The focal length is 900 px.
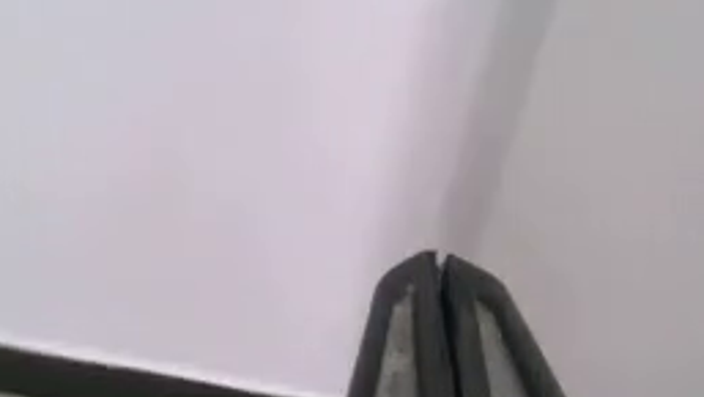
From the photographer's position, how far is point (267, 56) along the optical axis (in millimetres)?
640

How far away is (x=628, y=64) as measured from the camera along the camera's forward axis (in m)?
0.359

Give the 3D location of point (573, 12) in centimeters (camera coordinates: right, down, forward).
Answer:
(8.3, -7.0, 34.8)

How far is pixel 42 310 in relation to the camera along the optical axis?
0.789 m

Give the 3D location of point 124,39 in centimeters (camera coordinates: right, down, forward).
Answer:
(-16.0, -10.9, 64.4)

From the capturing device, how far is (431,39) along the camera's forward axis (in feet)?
1.999

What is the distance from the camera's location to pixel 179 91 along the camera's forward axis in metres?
0.661

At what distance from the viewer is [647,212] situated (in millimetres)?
397

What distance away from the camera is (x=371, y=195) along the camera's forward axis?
0.691 m

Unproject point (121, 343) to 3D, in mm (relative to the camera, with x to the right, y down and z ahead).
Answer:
(-211, 132, 801)

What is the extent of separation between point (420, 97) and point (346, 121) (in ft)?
0.205

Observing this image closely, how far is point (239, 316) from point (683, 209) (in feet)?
1.516

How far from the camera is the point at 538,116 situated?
373 millimetres

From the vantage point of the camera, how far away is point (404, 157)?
25.96 inches
